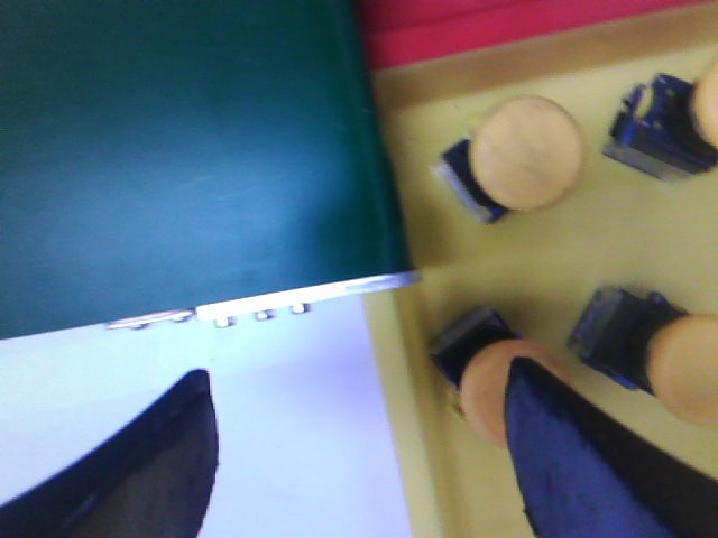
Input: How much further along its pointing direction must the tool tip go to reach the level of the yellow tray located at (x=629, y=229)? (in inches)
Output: 6.2 in
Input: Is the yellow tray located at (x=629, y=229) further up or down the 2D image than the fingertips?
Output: up
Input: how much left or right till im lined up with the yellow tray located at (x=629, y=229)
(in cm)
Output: 13.2 cm right
